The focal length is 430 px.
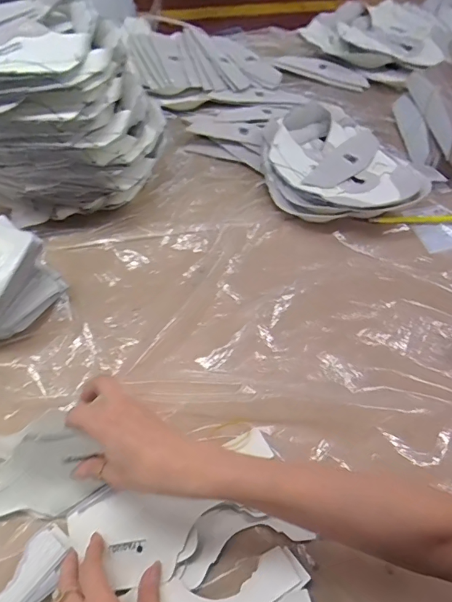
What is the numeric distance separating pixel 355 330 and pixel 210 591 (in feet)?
1.099

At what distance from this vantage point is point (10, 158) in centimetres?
54.0

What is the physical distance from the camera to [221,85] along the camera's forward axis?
0.823 metres

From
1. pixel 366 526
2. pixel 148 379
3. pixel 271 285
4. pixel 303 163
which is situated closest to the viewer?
pixel 366 526

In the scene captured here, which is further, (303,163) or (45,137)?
(303,163)

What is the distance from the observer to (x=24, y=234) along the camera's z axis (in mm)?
475

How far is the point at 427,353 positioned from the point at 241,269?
256mm

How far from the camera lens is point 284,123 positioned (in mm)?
708

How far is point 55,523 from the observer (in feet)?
1.310

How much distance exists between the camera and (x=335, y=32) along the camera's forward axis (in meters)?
0.952

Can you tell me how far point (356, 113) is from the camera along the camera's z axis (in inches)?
33.21

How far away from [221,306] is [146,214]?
17.9 cm

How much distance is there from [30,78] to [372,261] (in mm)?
461

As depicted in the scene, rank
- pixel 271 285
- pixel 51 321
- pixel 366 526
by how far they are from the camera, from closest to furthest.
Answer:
pixel 366 526 → pixel 51 321 → pixel 271 285

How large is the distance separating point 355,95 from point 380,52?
12.6 centimetres

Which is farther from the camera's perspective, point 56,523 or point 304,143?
point 304,143

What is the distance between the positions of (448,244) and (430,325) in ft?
0.505

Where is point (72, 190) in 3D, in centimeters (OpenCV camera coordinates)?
(-20.4, -14.6, 58.3)

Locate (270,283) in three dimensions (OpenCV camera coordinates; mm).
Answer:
(59, -22, 585)

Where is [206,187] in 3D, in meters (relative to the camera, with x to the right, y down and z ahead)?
(-0.030, -0.173, 0.681)

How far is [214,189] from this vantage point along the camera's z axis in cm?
67.8

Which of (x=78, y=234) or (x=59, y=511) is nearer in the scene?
(x=59, y=511)

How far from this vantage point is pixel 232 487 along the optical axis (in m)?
0.328
